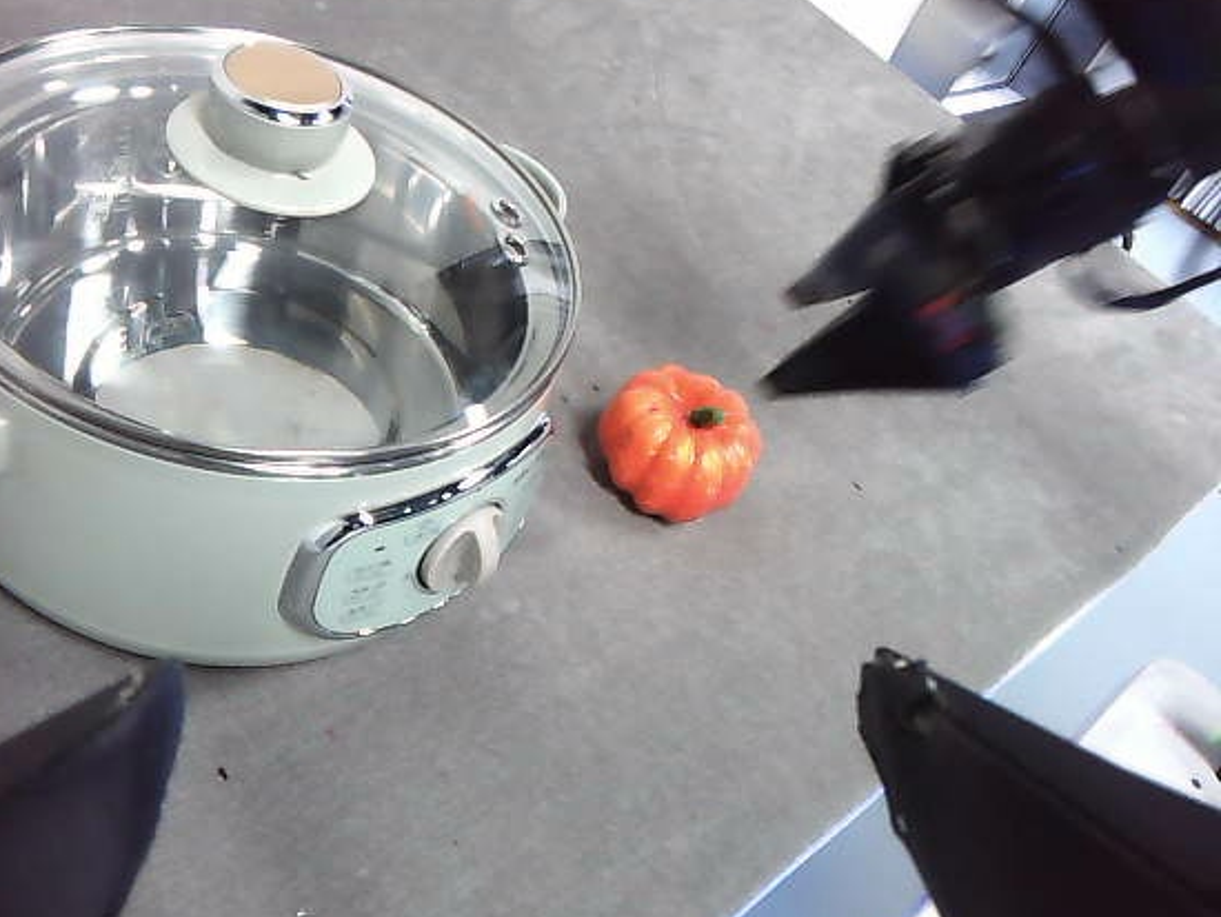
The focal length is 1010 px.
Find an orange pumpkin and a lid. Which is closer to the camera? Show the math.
Orange pumpkin: pixel (680, 438), depth ≈ 50.5 cm
Lid: pixel (216, 247), depth ≈ 45.2 cm
Depths: 45.2 < 50.5
Answer: lid
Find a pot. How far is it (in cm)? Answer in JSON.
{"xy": [227, 309], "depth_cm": 47.8}
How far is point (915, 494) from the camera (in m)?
0.608
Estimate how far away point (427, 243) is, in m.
0.443
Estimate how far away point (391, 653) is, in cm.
43.6
